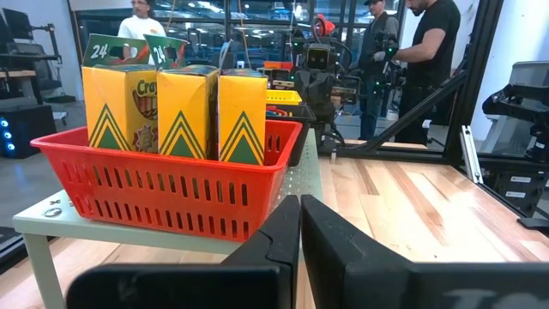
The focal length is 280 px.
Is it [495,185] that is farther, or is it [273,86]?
[495,185]

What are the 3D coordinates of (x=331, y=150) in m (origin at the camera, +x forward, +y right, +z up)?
(0.752, 0.149, 0.018)

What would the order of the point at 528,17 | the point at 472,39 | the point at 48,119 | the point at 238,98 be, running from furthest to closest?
1. the point at 48,119
2. the point at 528,17
3. the point at 472,39
4. the point at 238,98

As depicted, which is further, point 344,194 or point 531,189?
point 531,189

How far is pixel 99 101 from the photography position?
0.165 metres

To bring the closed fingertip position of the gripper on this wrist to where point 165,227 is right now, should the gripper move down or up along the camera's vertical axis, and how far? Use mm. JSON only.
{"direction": "down", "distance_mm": 27}

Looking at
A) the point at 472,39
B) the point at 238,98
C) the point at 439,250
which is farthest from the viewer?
the point at 472,39

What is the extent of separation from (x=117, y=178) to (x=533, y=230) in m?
0.606

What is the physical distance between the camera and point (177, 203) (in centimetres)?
16.7

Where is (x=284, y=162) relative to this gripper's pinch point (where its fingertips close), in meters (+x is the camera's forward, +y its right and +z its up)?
(0.047, -0.006, 0.016)

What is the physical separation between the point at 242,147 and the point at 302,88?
391mm

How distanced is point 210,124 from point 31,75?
485.4 cm

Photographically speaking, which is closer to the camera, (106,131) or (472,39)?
(106,131)

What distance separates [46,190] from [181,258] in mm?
2952

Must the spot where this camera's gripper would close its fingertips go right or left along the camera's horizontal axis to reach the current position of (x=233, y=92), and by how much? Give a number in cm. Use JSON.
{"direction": "left", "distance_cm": 3.3}

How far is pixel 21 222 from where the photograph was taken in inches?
7.62

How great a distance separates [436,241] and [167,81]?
43.5 centimetres

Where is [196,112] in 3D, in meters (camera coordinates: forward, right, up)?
(0.155, -0.044, 0.025)

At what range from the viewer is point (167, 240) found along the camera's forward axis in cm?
18.2

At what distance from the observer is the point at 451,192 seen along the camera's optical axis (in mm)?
583

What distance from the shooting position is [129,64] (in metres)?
0.190

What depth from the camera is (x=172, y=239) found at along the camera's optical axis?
0.594 ft

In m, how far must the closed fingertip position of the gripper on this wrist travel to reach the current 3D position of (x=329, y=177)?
0.538

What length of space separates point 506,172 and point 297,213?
2.881 ft

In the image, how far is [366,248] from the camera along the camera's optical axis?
2.53 inches

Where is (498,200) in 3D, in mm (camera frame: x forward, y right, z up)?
(557, 451, -87)

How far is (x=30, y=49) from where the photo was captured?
13.181ft
